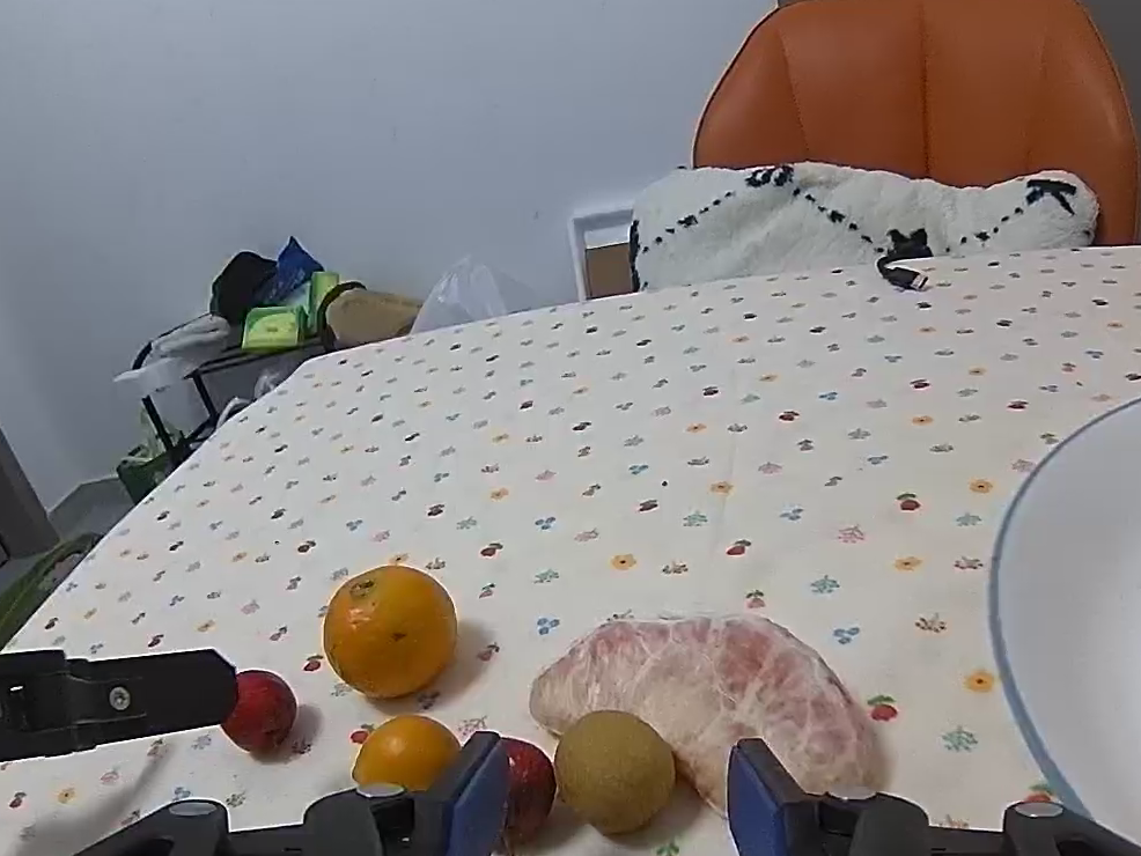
### Which way, left or right in the camera view, would the small orange fruit near (389, 631) need to slide to close the horizontal gap with the kiwi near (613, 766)?
(A) left (B) right
(B) right

### If a scanner bar swept this photo starting at its right side, which would it pass over sooner, the kiwi or the small orange fruit near (389, 631)?
(A) the kiwi (B) the small orange fruit
(A) the kiwi

### After mirroring the image left-to-right, which would appear higher, the small orange fruit near (389, 631) or the kiwi?
(A) the small orange fruit (B) the kiwi
(A) the small orange fruit

### If the picture were flipped upside down, would the small orange fruit near (389, 631) be below the kiwi?
(A) yes (B) no
(A) yes

